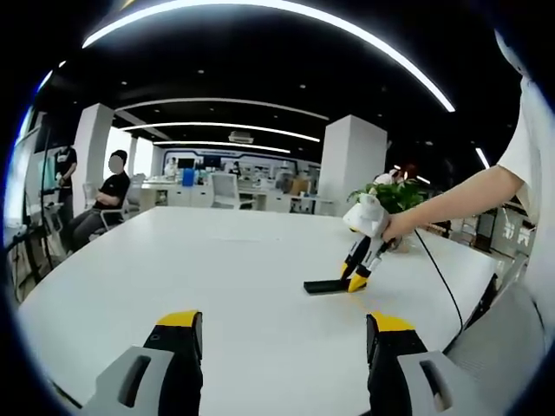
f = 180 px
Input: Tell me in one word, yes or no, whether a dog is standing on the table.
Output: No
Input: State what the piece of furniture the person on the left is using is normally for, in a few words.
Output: Sitting on
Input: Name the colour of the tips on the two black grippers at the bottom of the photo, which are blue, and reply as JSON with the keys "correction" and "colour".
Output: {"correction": "The tips are not blue.", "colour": "yellow"}
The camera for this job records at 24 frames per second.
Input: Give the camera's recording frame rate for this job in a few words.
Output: 24 frames per second
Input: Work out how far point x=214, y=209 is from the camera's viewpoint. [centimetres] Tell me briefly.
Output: Looking through the camera, point x=214, y=209 is about 108.5 cm away.
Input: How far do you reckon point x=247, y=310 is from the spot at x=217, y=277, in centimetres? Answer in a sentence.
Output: The direct distance between point x=247, y=310 and the spot at x=217, y=277 works out to 12.2 cm.
